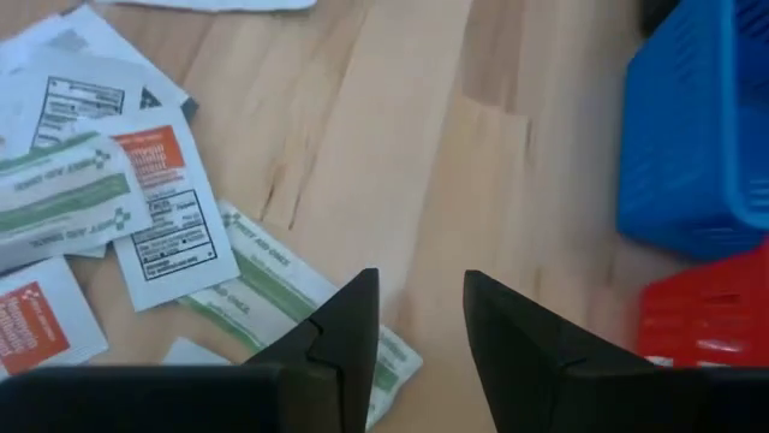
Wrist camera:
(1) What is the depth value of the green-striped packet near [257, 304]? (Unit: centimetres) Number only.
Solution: 12.8
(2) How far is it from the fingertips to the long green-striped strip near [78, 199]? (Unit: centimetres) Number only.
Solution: 11.0
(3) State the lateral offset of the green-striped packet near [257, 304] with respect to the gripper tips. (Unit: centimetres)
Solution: 5.3 to the left
